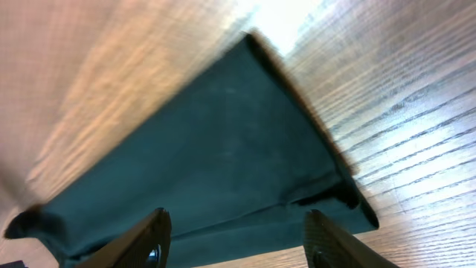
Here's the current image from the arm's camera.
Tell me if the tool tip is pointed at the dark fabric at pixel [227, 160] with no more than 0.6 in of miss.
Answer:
No.
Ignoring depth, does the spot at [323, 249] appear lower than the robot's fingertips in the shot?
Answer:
Yes.
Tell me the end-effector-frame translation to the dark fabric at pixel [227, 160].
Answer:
Left 0.3 in, down 1.2 in, forward 3.8 in.
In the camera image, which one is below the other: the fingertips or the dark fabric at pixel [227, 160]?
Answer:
The fingertips.
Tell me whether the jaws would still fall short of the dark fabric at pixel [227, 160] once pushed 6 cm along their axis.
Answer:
Yes.
